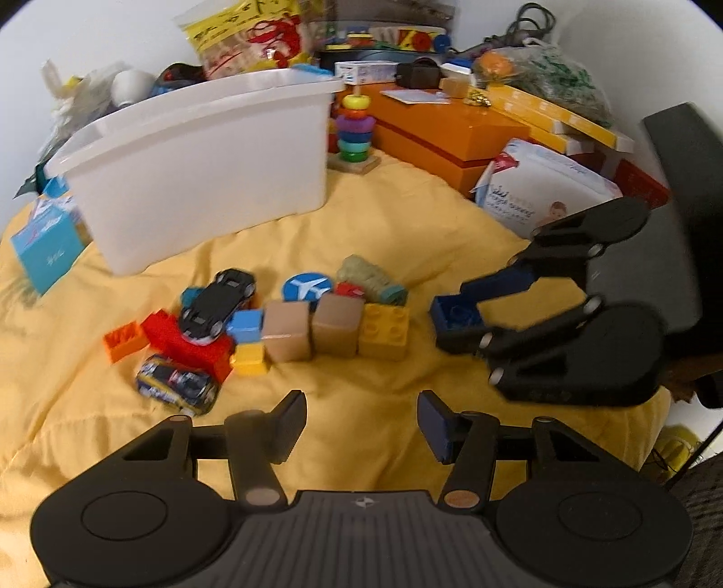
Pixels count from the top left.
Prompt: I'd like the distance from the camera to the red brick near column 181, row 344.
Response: 18.9 cm

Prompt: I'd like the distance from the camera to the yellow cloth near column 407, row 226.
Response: 30.8 cm

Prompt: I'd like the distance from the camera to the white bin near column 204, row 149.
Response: 22.1 cm

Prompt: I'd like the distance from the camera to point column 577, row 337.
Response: 11.8 cm

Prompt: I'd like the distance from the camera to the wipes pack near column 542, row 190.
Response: 27.6 cm

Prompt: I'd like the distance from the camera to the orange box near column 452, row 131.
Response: 33.2 cm

